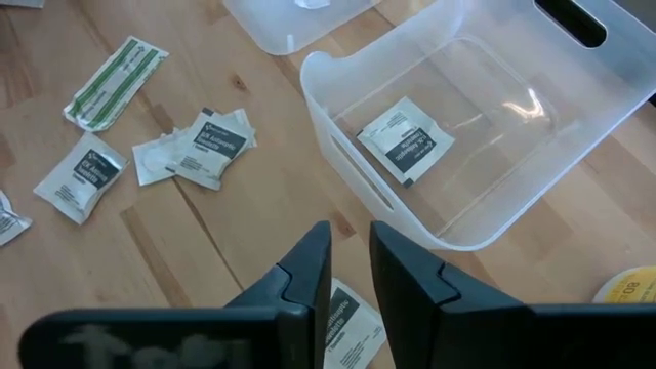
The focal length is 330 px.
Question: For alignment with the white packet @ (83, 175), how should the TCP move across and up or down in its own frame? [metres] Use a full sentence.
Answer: The alignment correction needed for the white packet @ (83, 175) in gripper coordinates is 0.191 metres left and 0.026 metres down.

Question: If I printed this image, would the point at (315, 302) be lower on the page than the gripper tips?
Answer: Yes.

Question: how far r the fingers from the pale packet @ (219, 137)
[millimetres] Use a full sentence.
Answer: The Euclidean distance from the gripper fingertips to the pale packet @ (219, 137) is 183 millimetres.

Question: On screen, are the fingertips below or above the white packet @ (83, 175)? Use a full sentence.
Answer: In the image, the fingertips are below the white packet @ (83, 175).

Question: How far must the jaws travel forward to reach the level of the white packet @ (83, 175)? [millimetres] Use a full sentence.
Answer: Along the tool axis, the white packet @ (83, 175) sits beyond the tool tip by 136 millimetres.

